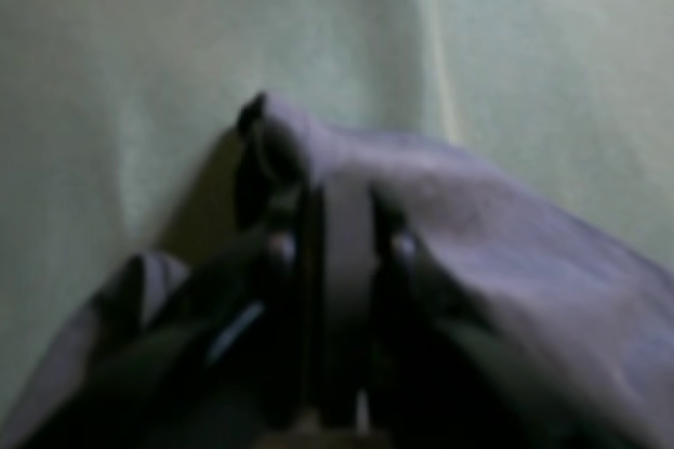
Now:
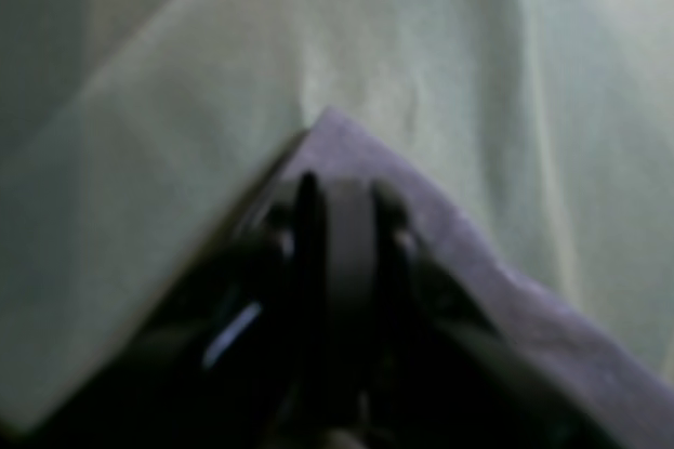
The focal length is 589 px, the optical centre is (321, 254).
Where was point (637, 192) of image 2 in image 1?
[593, 222]
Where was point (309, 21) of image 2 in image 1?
[117, 66]
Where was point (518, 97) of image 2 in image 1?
[424, 123]
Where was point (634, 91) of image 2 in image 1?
[581, 84]
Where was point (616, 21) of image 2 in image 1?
out of view
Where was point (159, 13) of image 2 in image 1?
out of view
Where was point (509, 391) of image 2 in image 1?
on the gripper
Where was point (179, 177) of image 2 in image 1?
out of view
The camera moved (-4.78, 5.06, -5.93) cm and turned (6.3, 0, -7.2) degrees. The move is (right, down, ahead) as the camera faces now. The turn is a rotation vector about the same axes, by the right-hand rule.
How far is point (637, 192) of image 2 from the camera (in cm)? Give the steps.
Match in image 1: (593, 222)
Lens distortion: small
Corrected for the turn = (593, 222) rotated by (-6.3, 0, 7.2) degrees = (592, 321)
Shift in y = 321 − 192 = 129 px
Pixels from centre = 321 − 254 = 67 px
Depth = (focal length × move down − pixels from centre × move ahead) / shift = (589 × 5.06 − 67 × (-5.93)) / 129 = (2980.34 − (-397.31)) / 129 = 3377.65 / 129 = 26.2 cm
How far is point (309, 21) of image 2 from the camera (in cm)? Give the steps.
Match in image 1: (117, 66)
Lens distortion: small
Corrected for the turn = (117, 66) rotated by (-6.3, 0, 7.2) degrees = (144, 112)
Shift in x = 144 − 309 = -165 px
Pixels from centre = 144 − 321 = -177 px
Depth = (focal length × move right − pixels from centre × move ahead) / shift = (589 × (-4.78) − (-177) × (-5.93)) / (-165) = (-2815.42 − 1049.61) / (-165) = -3865.03 / (-165) = 23.4 cm
